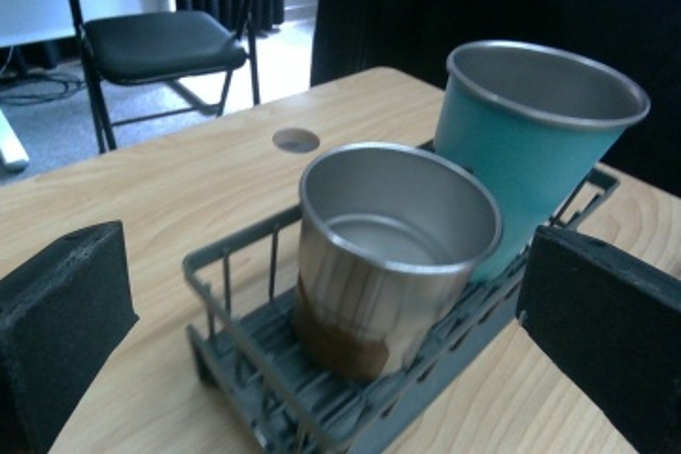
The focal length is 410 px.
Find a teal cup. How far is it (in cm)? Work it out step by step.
Location: (581, 106)
Endpoints: (448, 84), (568, 194)
Size in pixels = √((568 - 448)² + (194 - 84)²) = 163 px
Actual size ≈ 7.5 cm
Depth = focal length · actual size / size in pixels = 410 · 7.5 / 163 = 18.9 cm
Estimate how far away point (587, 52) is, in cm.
100.5
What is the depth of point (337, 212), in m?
0.201
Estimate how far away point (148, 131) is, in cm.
151.4
